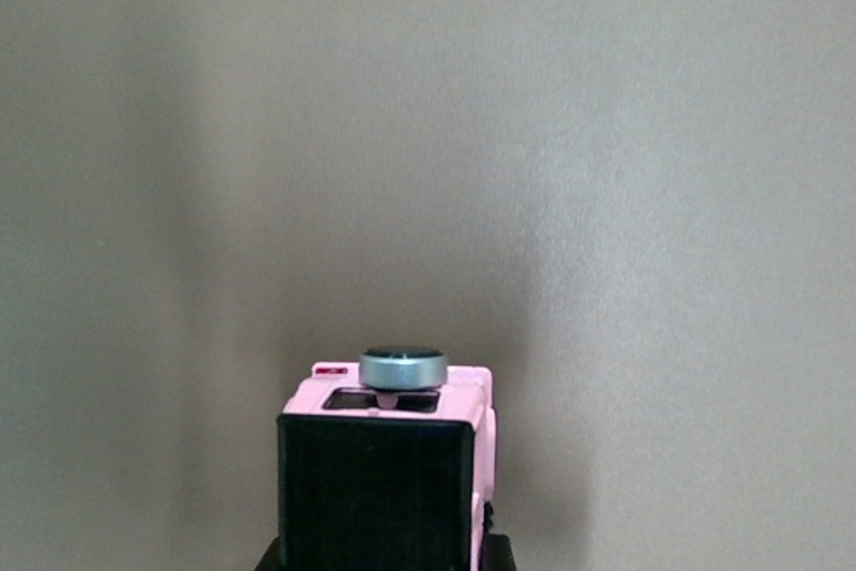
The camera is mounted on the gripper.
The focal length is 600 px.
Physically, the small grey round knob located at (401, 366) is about 0.8 in in length.
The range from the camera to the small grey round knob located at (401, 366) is 5.1 in.
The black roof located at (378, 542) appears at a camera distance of 4.8 in.
